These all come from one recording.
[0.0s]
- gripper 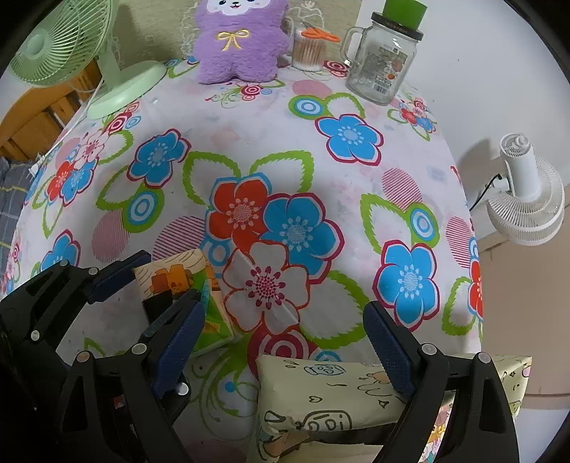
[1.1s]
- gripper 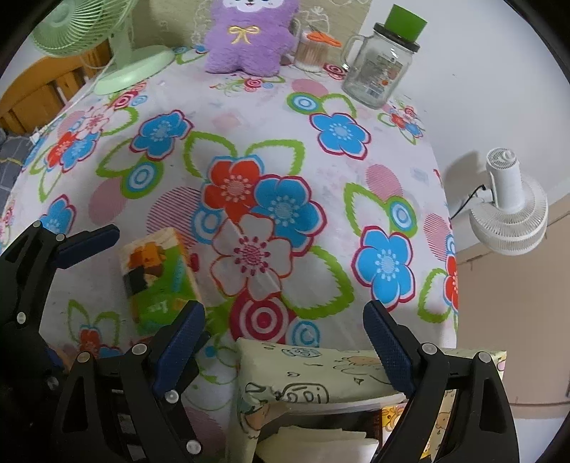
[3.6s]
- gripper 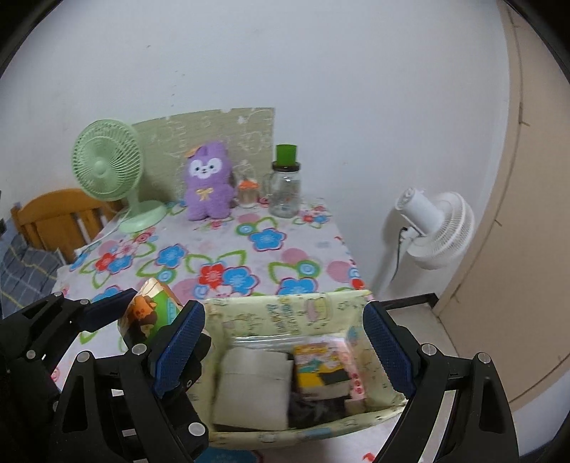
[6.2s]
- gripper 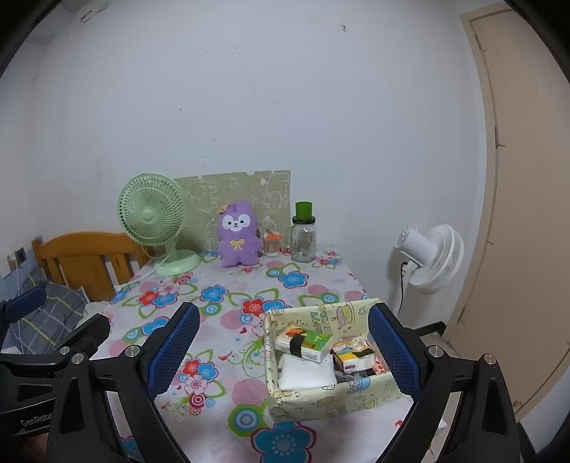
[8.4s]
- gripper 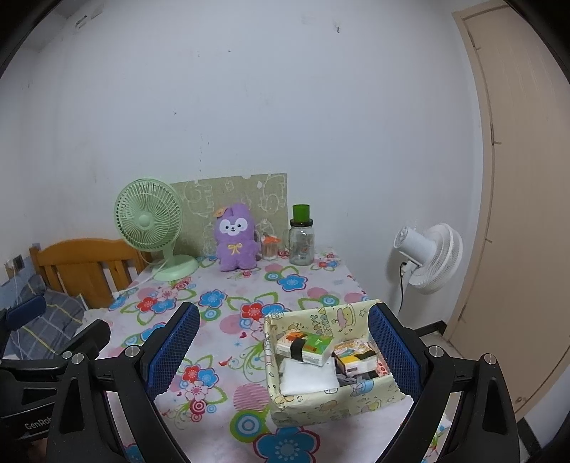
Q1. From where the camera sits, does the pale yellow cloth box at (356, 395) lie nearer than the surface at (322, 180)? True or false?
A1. true

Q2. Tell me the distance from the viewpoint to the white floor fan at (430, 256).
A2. 68.1 centimeters

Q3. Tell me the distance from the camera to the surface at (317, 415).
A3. 20.0 centimeters

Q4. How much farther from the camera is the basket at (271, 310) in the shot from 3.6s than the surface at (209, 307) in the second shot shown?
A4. 8.4 centimeters

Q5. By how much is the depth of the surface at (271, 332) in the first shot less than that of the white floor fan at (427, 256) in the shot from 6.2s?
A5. 53.1 centimeters

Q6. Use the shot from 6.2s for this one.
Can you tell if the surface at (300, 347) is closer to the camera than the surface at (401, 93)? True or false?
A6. true

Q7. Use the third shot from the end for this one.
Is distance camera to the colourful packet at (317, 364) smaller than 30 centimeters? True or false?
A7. true

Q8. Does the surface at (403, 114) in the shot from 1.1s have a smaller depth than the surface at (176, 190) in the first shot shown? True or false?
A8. false

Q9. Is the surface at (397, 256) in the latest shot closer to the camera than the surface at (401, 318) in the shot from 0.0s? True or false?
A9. false

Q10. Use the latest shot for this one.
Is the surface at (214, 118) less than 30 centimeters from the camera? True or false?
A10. false

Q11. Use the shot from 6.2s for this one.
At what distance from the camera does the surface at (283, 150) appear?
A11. 70.8 centimeters

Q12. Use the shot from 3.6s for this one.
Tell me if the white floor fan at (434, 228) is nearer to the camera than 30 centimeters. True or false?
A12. false

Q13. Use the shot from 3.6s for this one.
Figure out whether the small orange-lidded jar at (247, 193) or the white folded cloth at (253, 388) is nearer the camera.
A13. the white folded cloth

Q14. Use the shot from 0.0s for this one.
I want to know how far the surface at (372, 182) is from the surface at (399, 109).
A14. 18.4 centimeters

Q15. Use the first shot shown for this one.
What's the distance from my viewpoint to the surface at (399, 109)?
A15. 26.2 centimeters

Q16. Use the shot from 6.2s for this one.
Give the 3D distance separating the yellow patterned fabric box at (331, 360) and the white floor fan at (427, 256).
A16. 63.2 centimeters

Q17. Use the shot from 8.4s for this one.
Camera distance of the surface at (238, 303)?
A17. 51.5 centimeters

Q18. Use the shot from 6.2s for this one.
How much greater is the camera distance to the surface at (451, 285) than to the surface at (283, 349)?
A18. 72.1 centimeters

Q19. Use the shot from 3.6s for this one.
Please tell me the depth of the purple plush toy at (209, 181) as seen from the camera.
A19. 53.2 centimeters

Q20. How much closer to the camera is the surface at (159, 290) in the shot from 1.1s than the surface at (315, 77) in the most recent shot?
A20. 48.1 centimeters

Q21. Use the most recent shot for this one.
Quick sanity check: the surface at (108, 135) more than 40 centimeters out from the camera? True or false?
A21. true

